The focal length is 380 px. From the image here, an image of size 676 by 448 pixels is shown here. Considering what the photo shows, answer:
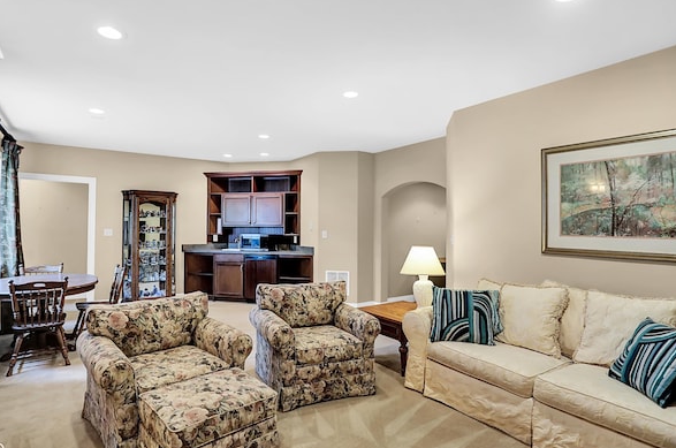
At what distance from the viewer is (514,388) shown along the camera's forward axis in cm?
251

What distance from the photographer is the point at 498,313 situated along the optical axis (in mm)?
3083

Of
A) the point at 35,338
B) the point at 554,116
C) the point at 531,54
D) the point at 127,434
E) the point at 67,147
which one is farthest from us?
the point at 67,147

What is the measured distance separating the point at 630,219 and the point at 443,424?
80.3 inches

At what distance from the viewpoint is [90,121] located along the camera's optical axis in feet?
15.1

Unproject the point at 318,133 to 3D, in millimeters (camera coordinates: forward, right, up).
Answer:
(5102, -260, 1212)

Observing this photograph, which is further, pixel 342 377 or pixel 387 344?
pixel 387 344

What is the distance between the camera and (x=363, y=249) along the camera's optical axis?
20.7 ft

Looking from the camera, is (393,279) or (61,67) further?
(393,279)

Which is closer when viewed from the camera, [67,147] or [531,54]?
[531,54]

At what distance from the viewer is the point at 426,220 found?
7082 millimetres

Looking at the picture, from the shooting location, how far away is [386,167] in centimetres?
617

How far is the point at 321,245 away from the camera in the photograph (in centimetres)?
646

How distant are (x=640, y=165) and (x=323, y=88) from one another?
2.55m

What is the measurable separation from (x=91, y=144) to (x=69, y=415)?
4.52m

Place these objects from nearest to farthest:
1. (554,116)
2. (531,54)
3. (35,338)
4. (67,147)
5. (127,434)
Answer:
(127,434), (531,54), (554,116), (35,338), (67,147)

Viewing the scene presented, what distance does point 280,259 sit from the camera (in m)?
6.92

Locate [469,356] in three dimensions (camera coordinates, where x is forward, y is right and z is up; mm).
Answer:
(2798, 957, -965)

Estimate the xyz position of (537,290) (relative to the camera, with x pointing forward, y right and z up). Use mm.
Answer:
(2977, 1548, -519)

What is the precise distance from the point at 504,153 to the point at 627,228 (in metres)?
1.18

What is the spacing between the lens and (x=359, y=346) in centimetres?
309

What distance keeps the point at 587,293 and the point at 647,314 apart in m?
0.40

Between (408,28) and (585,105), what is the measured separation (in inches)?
67.6
